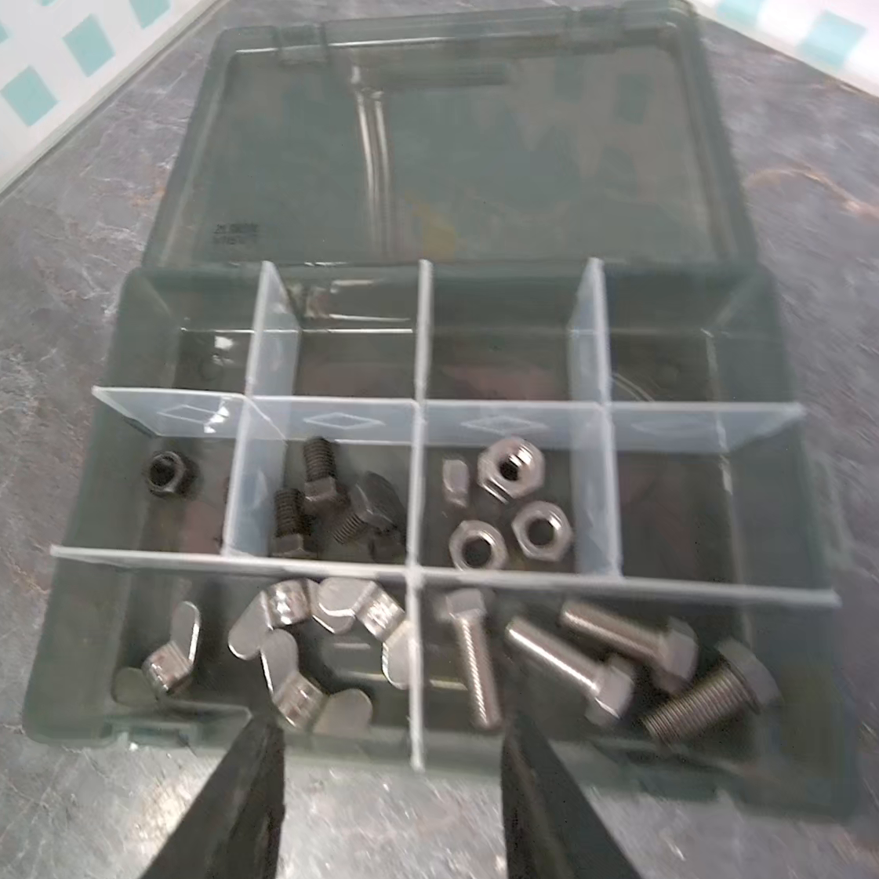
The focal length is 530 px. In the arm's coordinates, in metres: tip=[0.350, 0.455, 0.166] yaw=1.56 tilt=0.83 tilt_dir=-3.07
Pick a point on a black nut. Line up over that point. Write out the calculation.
Black nut: at (172, 472)
Going straight down, the gripper lands at: (419, 700)
Error right in the image ≈ -0.125 m
Error up in the image ≈ 0.103 m
Image right, in the arm's axes = (cos(yaw), sin(yaw)) = (cos(1.56), sin(1.56)) = (0.011, 1.000)
Image up, in the arm's axes = (-sin(yaw), cos(yaw)) = (-1.000, 0.011)
Move = error right × image right + error up × image up = -0.125 × (0.011, 1.000) + 0.103 × (-1.000, 0.011) = (-0.104, -0.124) m
Goal = tip + move = (0.350, 0.455) + (-0.104, -0.124) = (0.246, 0.331) m
Distance to move = √((-0.104)² + (-0.124)²) = 0.162 m
Lined up to begin with (within 0.02 m)? 0.162 ≥ 0.02, so no
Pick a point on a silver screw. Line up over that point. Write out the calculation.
Silver screw: at (736, 688)
Going straight down, the gripper lands at: (419, 700)
Error right in the image ≈ 0.125 m
Error up in the image ≈ 0.004 m
Image right, in the arm's axes = (cos(yaw), sin(yaw)) = (cos(1.56), sin(1.56)) = (0.011, 1.000)
Image up, in the arm's axes = (-sin(yaw), cos(yaw)) = (-1.000, 0.011)
Move = error right × image right + error up × image up = 0.125 × (0.011, 1.000) + 0.004 × (-1.000, 0.011) = (-0.003, 0.125) m
Goal = tip + move = (0.350, 0.455) + (-0.003, 0.125) = (0.347, 0.580) m
Distance to move = √((-0.003)² + 0.125²) = 0.125 m
Lined up to begin with (within 0.02 m)? 0.125 ≥ 0.02, so no
